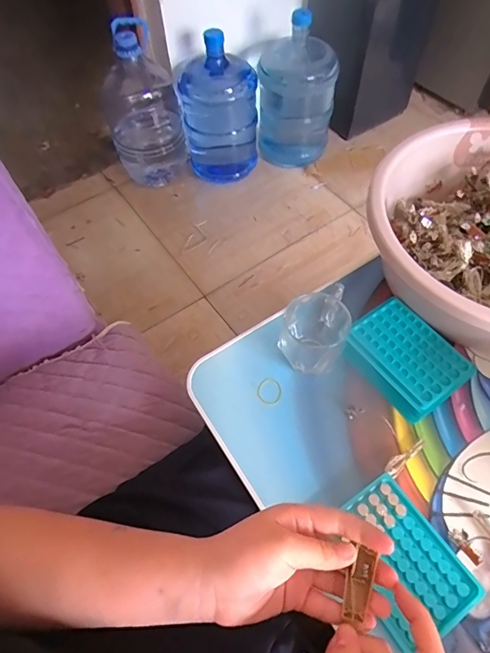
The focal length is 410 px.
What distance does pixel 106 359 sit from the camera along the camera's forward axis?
609mm

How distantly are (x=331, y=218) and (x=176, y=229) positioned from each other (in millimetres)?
508

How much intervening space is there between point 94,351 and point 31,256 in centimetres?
16.7

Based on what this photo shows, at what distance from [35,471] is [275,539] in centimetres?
38.2

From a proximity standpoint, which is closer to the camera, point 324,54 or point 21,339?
point 21,339

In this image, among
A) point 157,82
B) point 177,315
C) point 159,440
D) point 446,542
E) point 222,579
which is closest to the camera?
point 222,579

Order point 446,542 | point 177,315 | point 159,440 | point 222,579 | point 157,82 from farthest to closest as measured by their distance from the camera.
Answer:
point 157,82 → point 177,315 → point 159,440 → point 446,542 → point 222,579

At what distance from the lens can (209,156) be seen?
141.7cm

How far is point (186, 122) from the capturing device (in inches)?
52.32

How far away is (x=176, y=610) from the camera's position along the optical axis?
0.286m

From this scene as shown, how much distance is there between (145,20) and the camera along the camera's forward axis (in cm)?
117.9

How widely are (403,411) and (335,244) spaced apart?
2.957 feet

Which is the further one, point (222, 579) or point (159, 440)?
point (159, 440)

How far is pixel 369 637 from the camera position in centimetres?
27.9

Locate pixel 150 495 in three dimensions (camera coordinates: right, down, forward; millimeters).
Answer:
(-103, 183, 445)

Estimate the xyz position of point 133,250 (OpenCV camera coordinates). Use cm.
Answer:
(-34.9, -23.9, 128.2)

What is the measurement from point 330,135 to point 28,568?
149.4 cm

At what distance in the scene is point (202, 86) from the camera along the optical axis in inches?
47.57

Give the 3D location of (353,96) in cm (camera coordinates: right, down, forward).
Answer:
(36.7, -78.0, 138.4)

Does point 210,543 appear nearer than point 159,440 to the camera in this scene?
Yes

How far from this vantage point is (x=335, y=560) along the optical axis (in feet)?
0.956

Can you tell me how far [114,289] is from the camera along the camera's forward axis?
120.5 cm

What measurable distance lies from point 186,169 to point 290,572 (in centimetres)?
138.7
